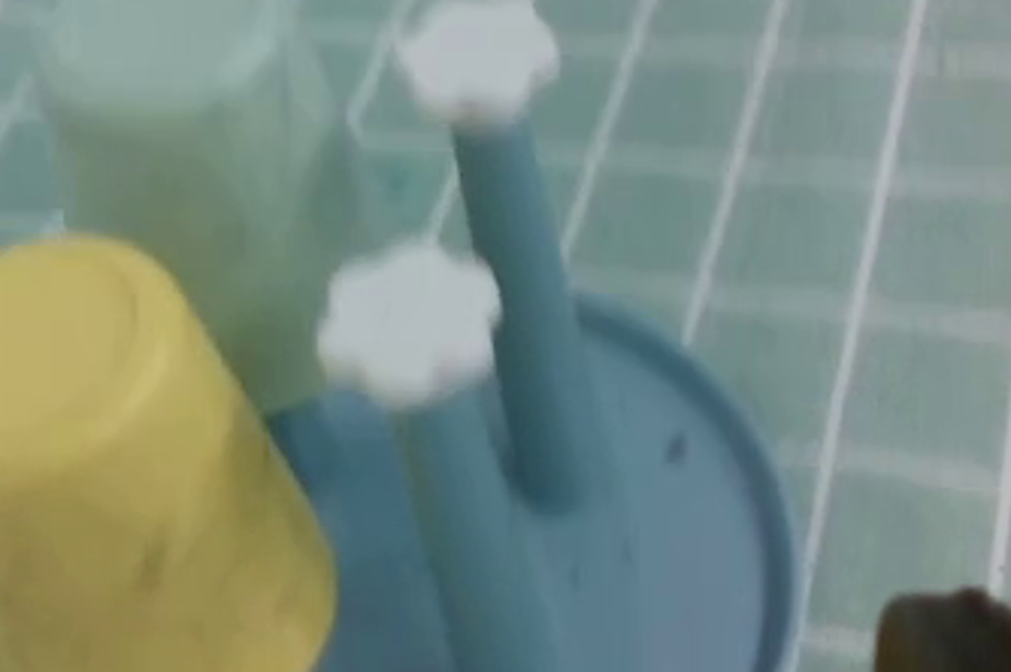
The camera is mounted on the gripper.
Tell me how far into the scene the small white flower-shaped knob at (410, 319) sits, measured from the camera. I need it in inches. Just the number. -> 12
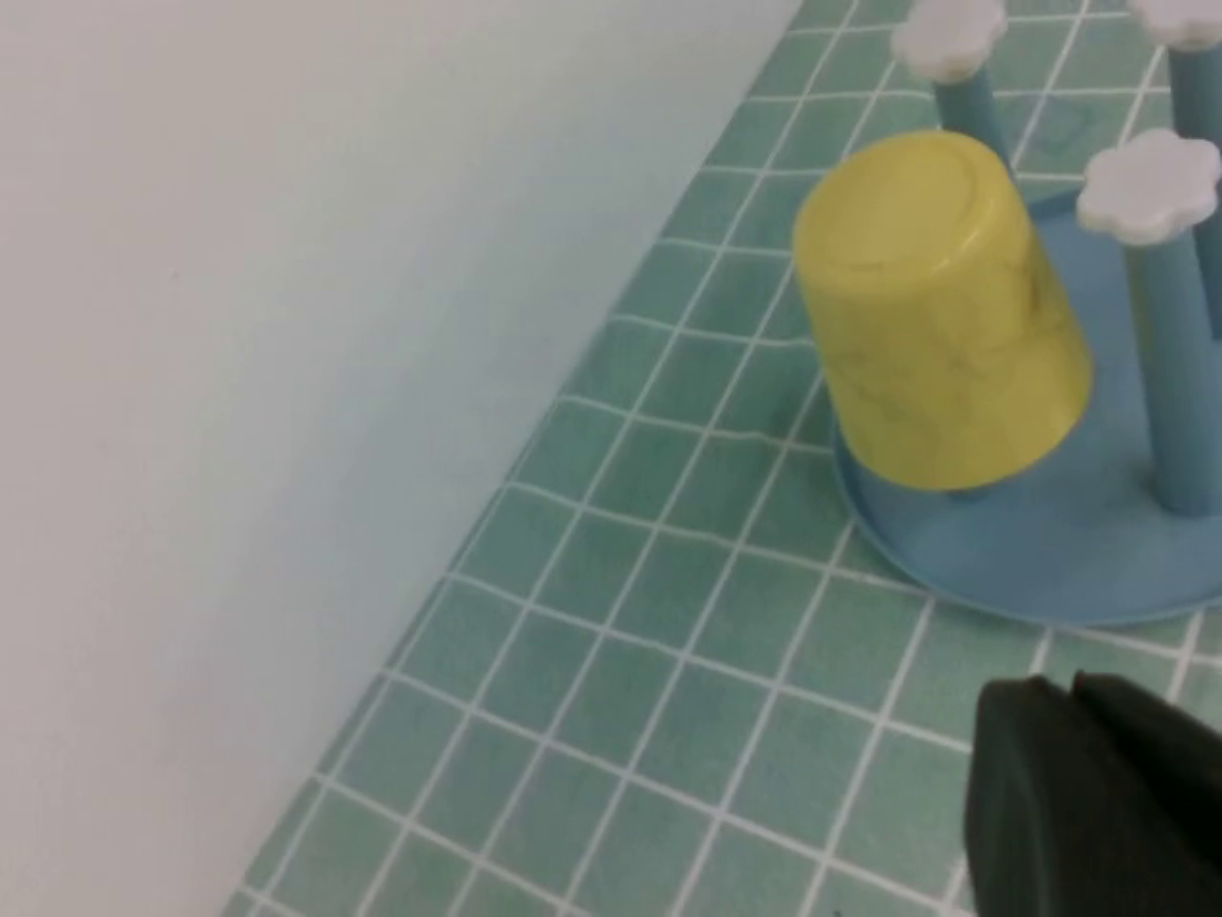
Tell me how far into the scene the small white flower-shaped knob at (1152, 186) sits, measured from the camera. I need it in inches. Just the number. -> 11
